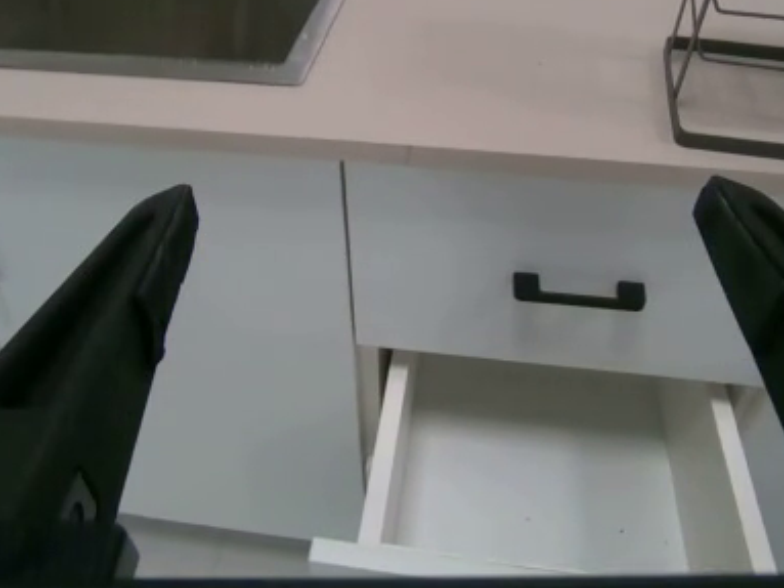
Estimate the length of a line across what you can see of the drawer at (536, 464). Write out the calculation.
Physical span ≈ 31.7 cm
Edges: (373, 464), (746, 464)
Span in the image = 746 − 373 = 373 px
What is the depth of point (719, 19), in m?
0.603
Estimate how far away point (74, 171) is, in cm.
50.3
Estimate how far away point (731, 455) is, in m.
0.576
